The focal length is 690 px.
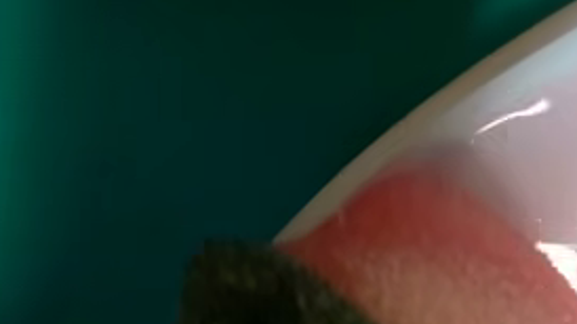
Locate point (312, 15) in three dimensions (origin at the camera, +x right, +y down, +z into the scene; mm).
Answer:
(3, -15, 75)

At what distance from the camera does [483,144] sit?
78 mm

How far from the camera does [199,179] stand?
8.2cm

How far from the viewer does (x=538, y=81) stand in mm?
76

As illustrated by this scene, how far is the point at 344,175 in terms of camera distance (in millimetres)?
79

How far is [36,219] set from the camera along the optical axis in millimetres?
86

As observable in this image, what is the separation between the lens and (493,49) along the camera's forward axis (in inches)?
2.96

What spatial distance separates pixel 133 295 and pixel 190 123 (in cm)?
2.6

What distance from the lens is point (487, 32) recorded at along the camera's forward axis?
0.245 feet

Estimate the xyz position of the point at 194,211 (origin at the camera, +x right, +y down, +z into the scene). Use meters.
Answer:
(-0.012, 0.006, 0.084)

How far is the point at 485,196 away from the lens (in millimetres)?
80

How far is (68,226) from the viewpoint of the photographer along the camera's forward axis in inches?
3.37

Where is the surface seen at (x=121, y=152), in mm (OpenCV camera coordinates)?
(-20, -1, 81)
